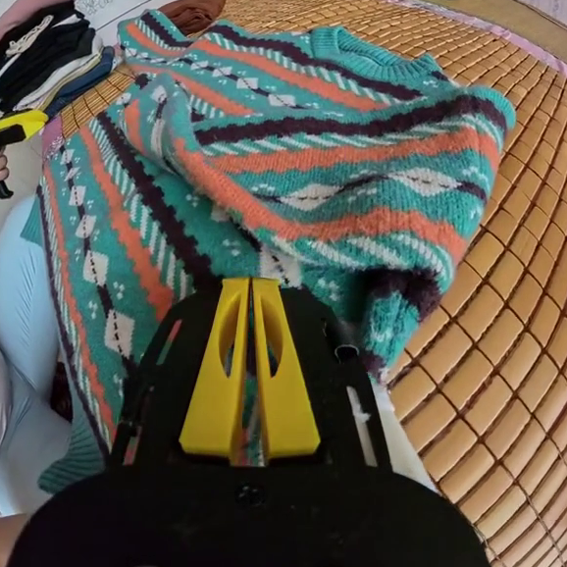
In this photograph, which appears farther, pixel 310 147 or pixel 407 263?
pixel 310 147

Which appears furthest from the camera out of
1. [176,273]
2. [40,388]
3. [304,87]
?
[40,388]

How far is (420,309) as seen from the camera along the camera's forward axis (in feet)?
0.523

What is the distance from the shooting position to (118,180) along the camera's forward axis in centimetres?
29.3

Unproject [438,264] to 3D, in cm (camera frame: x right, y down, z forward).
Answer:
(9.1, -1.1, 14.8)

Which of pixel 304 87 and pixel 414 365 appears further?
pixel 304 87

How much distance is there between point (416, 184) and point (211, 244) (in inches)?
6.80

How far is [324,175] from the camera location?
226 millimetres

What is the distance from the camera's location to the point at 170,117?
0.219 metres

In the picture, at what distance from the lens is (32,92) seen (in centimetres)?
46.3

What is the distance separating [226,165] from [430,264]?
8.25 inches

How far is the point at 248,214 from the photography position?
205 millimetres

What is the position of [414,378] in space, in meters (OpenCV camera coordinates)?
(0.094, 0.066, 0.179)

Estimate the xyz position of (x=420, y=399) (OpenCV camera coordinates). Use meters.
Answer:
(0.098, 0.081, 0.172)

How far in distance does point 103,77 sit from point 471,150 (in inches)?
36.63

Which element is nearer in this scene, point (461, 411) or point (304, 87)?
point (461, 411)

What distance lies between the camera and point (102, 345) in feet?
0.693

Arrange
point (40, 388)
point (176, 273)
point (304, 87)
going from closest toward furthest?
point (176, 273) → point (304, 87) → point (40, 388)

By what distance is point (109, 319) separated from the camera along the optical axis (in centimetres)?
21.9

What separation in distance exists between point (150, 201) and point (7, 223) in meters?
0.499

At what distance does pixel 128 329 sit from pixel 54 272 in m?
0.178

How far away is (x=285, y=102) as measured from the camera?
314 millimetres

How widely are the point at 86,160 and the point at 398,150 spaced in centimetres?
44.9
